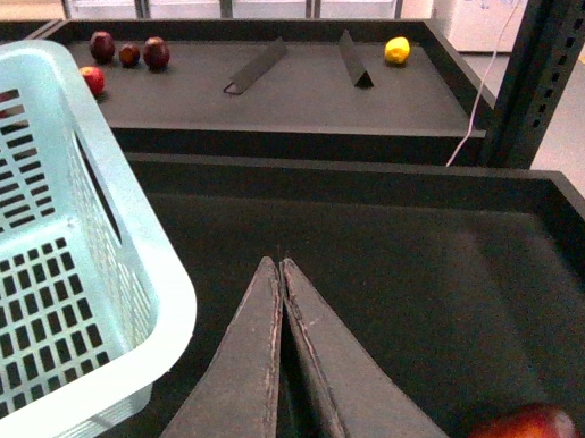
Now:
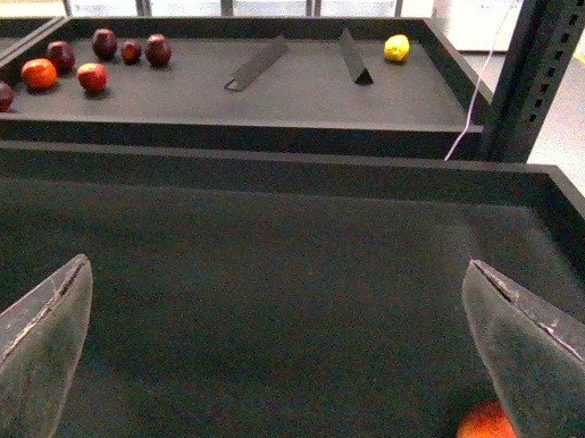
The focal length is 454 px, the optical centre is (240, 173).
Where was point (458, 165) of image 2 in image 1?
[461, 171]
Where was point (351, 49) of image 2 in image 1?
[351, 51]
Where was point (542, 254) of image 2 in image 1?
[546, 262]
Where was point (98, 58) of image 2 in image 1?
[95, 61]
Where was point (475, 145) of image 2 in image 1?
[478, 151]
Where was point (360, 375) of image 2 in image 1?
hidden
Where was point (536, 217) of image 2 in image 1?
[540, 224]
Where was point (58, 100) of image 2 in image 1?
hidden
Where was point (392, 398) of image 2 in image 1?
hidden
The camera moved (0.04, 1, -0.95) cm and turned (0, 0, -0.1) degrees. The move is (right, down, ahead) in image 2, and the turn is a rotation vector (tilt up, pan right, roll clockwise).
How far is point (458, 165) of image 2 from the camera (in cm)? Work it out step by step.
Same point in image 1: (461, 171)
Lens distortion: small
Without the rotation = (461, 171) rotated by (0, 0, 0.1) degrees = (461, 171)
Parallax in y = 171 - 165 = 6 px, too small to triangulate
Estimated depth ≈ 73.0 cm
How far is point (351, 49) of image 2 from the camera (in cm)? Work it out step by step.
Same point in image 1: (351, 51)
Lens distortion: small
Without the rotation = (351, 51) rotated by (0, 0, 0.1) degrees = (351, 51)
Parallax in y = 51 - 49 = 2 px, too small to triangulate
Estimated depth ≈ 127.1 cm
